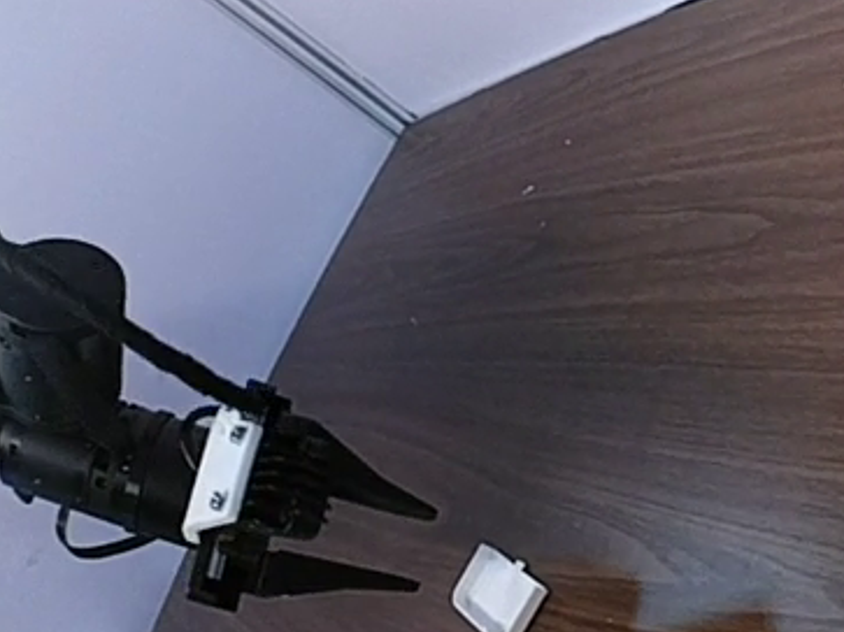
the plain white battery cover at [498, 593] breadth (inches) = 1.6
